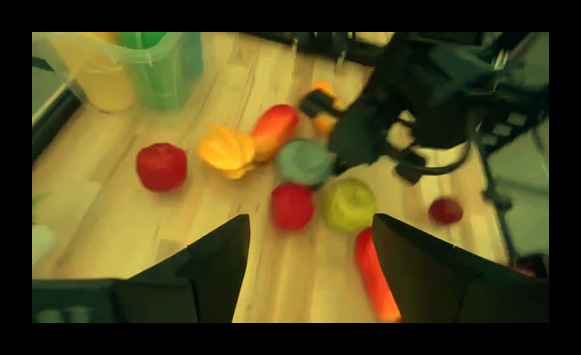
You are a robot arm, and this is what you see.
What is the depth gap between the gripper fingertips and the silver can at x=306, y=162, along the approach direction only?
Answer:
Approx. 252 millimetres
